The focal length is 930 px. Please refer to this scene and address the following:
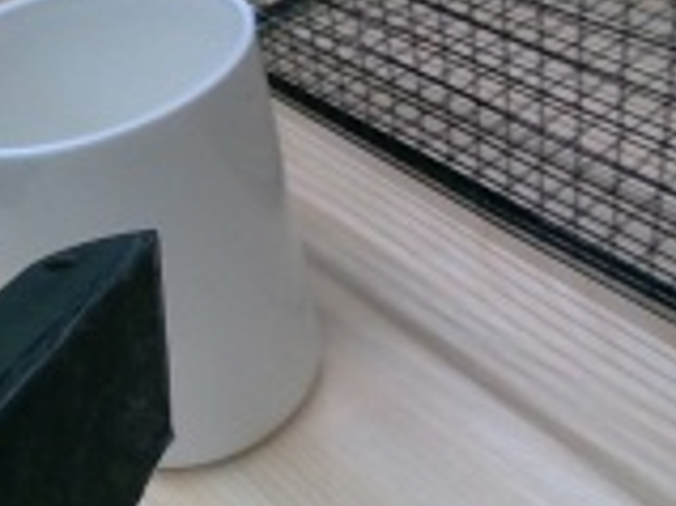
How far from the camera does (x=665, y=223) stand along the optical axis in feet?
0.892

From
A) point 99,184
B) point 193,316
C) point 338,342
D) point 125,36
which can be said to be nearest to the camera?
point 99,184

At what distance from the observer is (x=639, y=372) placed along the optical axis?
0.236m

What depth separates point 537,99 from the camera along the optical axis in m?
0.326

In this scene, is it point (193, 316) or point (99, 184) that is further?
point (193, 316)

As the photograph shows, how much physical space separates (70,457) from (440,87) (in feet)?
0.939

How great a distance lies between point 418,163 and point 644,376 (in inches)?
4.25

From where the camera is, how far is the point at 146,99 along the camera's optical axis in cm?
23.9

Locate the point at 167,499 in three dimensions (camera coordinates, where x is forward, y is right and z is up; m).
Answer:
(0.234, -0.040, -0.059)

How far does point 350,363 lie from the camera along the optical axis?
0.255 m

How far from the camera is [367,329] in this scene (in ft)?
0.866

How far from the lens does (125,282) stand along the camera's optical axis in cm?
8.8

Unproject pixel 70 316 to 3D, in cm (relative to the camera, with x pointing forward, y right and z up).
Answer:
(7.9, -2.2, -0.5)

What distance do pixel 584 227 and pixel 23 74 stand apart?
0.159 meters

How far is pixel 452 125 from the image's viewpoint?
0.326 metres

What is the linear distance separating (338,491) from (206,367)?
4.5 centimetres

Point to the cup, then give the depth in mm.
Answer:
(112, 201), 177 mm

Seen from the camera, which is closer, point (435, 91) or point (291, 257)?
point (291, 257)
